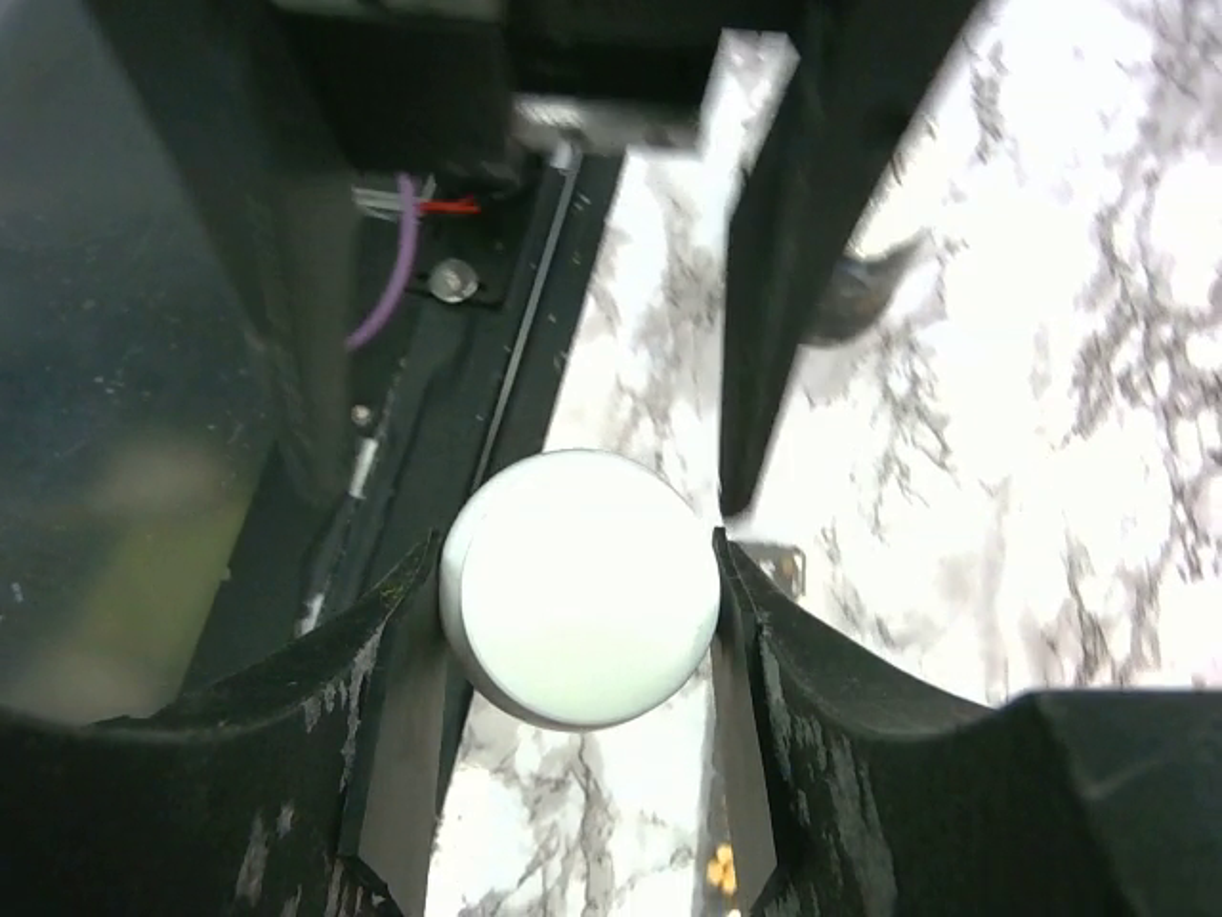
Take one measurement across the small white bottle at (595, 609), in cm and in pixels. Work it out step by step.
Actual span ≈ 4.2 cm
Edges: (478, 491), (676, 690)
Span in pixels = √((676 − 478)² + (690 − 491)²) = 281 px
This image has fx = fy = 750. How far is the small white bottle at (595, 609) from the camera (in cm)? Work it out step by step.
Distance from the camera = focal length × actual span / span in pixels = 750 × 4.2 / 281 = 11.2 cm
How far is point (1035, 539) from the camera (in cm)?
40.0
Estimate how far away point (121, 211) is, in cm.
51.1
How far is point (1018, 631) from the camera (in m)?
0.386
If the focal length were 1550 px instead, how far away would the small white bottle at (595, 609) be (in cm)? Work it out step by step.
Distance from the camera = focal length × actual span / span in pixels = 1550 × 4.2 / 281 = 23.2 cm
